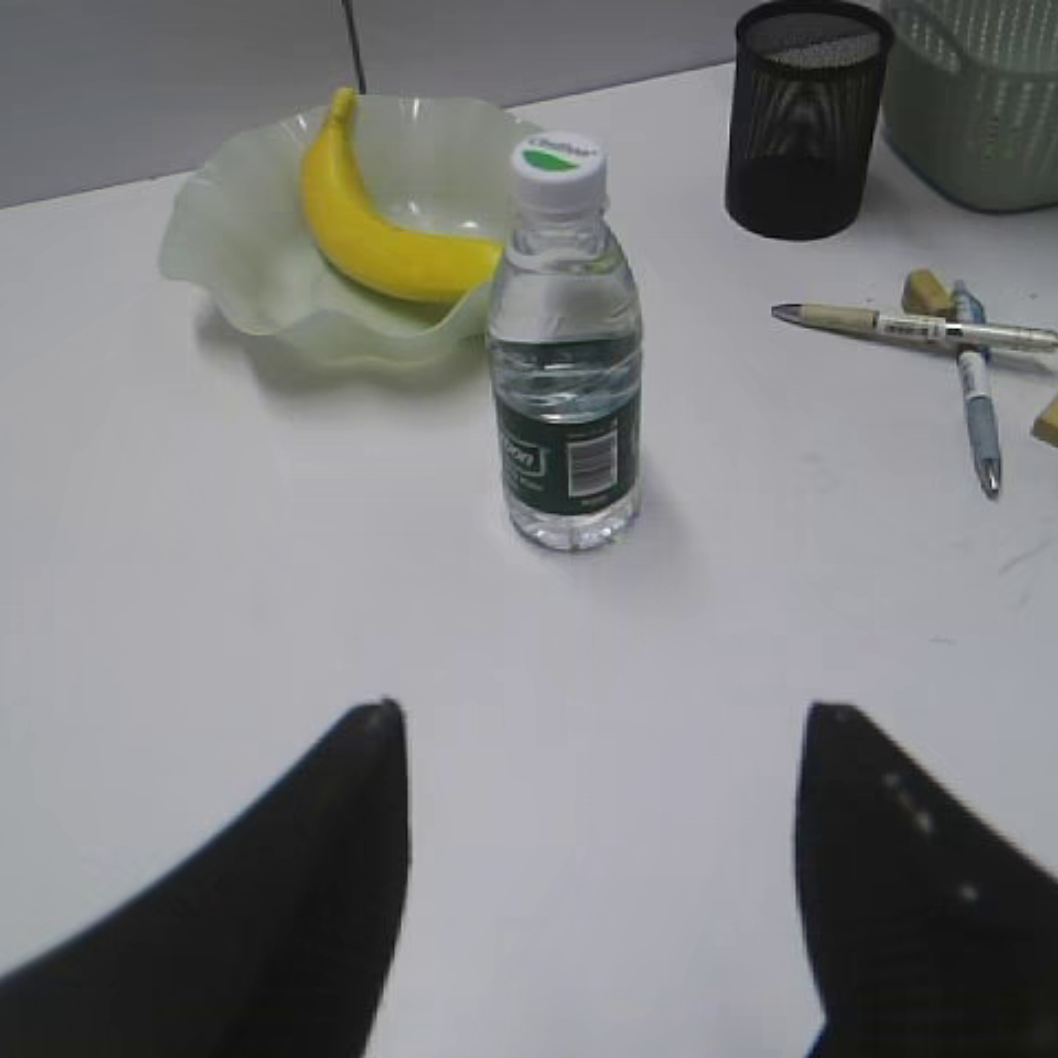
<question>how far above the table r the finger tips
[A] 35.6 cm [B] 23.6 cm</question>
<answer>[B] 23.6 cm</answer>
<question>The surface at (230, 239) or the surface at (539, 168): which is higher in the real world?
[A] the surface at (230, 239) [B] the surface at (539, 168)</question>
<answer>[B] the surface at (539, 168)</answer>
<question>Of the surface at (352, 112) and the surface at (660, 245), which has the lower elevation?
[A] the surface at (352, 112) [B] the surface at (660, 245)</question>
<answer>[B] the surface at (660, 245)</answer>
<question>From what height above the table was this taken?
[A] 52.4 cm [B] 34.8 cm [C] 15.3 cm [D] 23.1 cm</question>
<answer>[B] 34.8 cm</answer>
